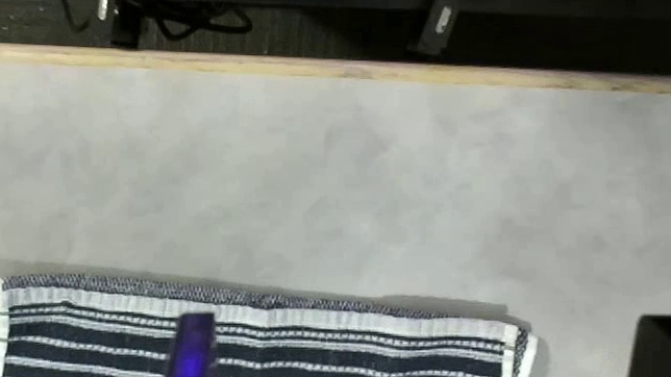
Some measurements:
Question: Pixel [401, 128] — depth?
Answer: about 0.580 m

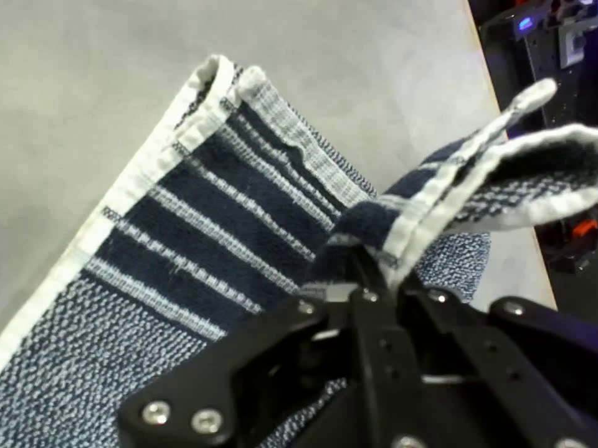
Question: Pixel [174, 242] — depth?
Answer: about 0.202 m

